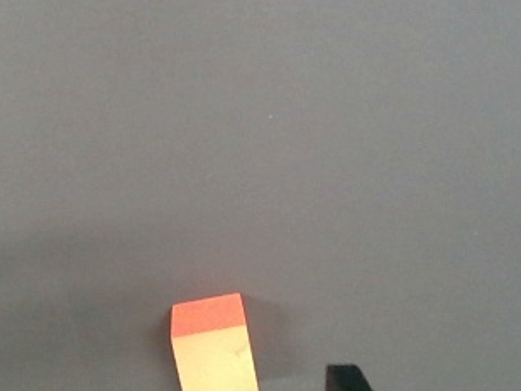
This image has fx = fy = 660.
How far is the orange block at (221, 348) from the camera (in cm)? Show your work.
Actual size ≈ 6.1 cm
Opposite edges: (174, 357), (249, 343)
Apparent size = √((249 - 174)² + (357 - 343)²) = 76 px
Distance = focal length · actual size / apparent size = 660 · 6.1 / 76 = 53.0 cm
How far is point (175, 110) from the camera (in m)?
0.537
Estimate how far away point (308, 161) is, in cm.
54.3
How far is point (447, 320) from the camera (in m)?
0.570
